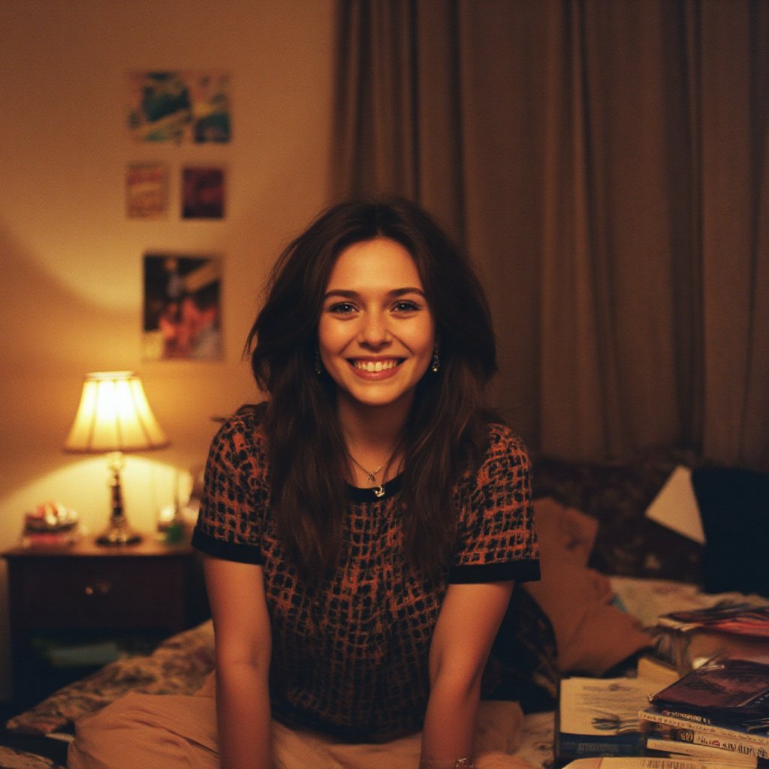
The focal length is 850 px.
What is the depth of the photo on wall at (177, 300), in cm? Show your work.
Endpoints: (182, 254), (182, 360)
Actual size: about 39.0 cm
Apparent size = 360 - 254 = 106 px
Distance = focal length * actual size / apparent size = 850 * 39.0 / 106 = 312.7 cm
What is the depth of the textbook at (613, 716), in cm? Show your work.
Endpoints: (559, 687), (660, 687)
Actual size: about 17.1 cm
Apparent size = 660 - 559 = 101 px
Distance = focal length * actual size / apparent size = 850 * 17.1 / 101 = 143.9 cm
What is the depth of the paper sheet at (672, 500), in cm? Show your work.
Endpoints: (682, 465), (682, 536)
Actual size: about 20.1 cm
Apparent size = 536 - 465 = 71 px
Distance = focal length * actual size / apparent size = 850 * 20.1 / 71 = 240.6 cm
